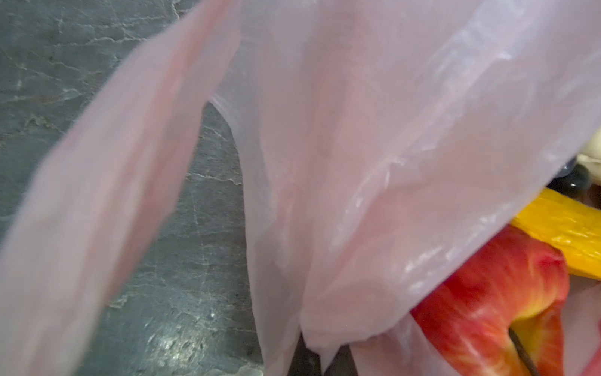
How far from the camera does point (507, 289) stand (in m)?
0.079

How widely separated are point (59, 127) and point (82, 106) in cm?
1.2

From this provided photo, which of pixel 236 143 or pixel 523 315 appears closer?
pixel 523 315

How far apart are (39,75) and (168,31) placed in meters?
0.056

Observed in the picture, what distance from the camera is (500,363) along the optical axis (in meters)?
0.078

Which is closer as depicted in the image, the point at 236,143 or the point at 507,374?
the point at 507,374

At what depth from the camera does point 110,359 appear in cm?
11.2

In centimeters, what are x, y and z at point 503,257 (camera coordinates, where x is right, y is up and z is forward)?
(7.2, -2.3, 8.2)

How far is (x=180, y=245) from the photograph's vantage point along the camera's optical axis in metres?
0.119

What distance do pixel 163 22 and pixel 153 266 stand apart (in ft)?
0.354

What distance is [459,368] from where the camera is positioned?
0.254 feet

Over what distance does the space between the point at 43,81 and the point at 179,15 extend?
6.5cm

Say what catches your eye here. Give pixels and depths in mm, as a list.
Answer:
- red apple [489, 313]: 77 mm

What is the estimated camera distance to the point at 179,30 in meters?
0.126

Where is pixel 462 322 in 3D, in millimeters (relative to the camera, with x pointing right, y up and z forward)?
(53, -41, 77)

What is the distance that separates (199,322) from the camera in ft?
0.384

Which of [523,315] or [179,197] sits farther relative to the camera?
[179,197]

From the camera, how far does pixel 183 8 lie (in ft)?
0.427
